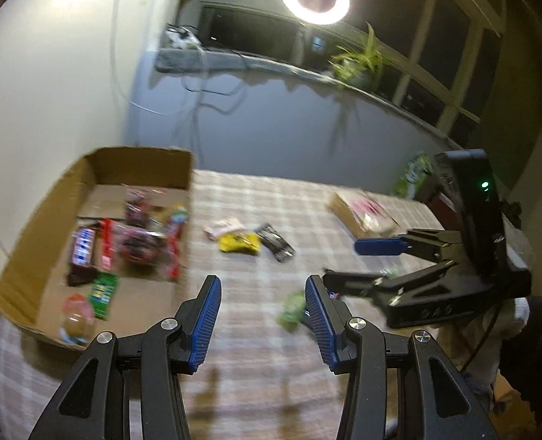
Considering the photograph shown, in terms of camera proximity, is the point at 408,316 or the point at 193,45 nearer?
the point at 408,316

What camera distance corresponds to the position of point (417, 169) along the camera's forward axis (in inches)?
33.88

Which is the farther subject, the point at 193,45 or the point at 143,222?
the point at 193,45

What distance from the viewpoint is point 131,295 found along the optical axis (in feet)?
0.573

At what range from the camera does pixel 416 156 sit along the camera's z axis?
0.889 meters

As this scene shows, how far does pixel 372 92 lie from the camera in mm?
691

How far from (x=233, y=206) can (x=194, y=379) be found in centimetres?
23.0

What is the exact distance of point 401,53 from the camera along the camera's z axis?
3.821ft

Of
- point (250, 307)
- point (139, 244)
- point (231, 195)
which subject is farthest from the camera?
point (231, 195)

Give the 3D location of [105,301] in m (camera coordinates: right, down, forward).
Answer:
(-0.147, 0.072, 0.153)

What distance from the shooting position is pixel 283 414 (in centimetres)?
13.4

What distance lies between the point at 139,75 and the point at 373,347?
782 millimetres

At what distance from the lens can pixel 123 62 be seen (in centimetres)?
37.1

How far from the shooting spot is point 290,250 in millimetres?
279

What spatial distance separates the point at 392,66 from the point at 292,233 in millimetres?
1761

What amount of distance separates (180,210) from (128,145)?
0.516 metres

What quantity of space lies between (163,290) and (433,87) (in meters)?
2.281

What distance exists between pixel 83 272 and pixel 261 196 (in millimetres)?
268

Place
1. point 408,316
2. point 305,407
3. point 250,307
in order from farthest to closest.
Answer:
point 250,307 → point 305,407 → point 408,316

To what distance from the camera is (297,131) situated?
0.754 m

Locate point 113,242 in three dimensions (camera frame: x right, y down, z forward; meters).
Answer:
(-0.149, 0.021, 0.179)

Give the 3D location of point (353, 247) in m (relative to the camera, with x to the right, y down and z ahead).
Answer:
(0.122, 0.040, 0.321)

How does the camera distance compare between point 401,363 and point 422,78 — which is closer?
point 401,363
